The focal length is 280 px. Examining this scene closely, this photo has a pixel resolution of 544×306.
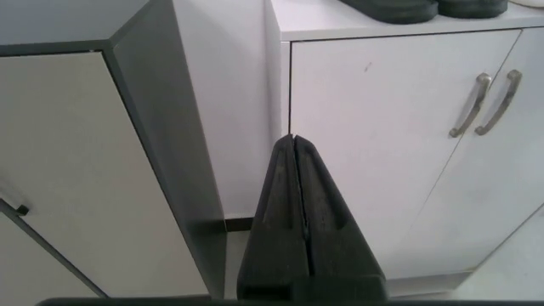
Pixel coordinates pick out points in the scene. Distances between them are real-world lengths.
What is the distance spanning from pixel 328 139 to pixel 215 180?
14.93 inches

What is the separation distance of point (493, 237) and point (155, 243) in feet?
1.804

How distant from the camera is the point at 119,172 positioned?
1.051 ft

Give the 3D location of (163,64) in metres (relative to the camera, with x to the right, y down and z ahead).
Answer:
(-0.138, -0.118, 0.356)

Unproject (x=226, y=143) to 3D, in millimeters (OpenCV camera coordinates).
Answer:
(-90, -26, 558)

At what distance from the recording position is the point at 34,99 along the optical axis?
0.844 feet

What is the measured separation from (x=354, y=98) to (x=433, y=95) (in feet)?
0.262

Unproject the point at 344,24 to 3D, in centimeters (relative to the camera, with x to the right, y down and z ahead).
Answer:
(6.2, -11.2, 23.5)

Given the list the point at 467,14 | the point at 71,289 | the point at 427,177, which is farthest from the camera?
the point at 71,289

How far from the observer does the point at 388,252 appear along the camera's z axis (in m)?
0.467

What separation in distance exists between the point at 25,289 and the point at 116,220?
285mm

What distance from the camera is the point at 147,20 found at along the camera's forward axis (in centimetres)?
31.3

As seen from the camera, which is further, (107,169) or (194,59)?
(194,59)

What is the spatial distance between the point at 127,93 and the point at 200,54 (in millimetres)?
212

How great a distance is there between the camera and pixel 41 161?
303 mm

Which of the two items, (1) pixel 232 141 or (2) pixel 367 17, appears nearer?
(2) pixel 367 17

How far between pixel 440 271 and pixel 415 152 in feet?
1.192

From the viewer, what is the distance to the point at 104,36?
0.239m

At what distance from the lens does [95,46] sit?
23.5 cm

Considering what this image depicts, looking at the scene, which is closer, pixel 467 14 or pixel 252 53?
pixel 467 14

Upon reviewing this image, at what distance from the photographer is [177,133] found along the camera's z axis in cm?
39.4

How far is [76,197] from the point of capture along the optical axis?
0.342m

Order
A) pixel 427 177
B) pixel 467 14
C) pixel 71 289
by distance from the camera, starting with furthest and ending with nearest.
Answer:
1. pixel 71 289
2. pixel 427 177
3. pixel 467 14
